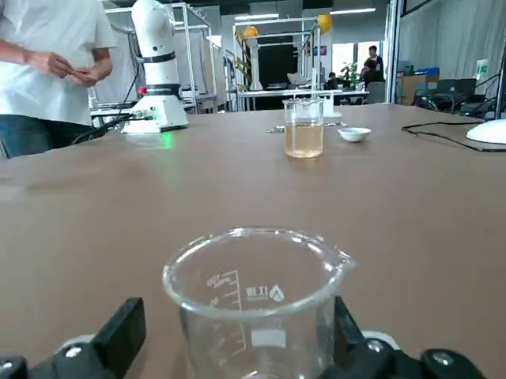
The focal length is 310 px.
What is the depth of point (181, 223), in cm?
31.2
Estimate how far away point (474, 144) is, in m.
0.583
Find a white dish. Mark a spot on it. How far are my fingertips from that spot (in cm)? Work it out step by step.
Where the fingertips would meet: pixel (237, 298), depth ≈ 15.6 cm
White dish: pixel (353, 134), depth ≈ 64.4 cm
Forward = object depth - fingertip depth = 64.4 - 15.6 = 48.8 cm
Right of the fingertips ≈ 21.9 cm
Down from the fingertips ≈ -17.3 cm
Distance = √(forward² + right² + down²) = √(48.8² + 21.9² + (-17.3)²) = 56.2 cm
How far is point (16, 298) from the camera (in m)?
0.207
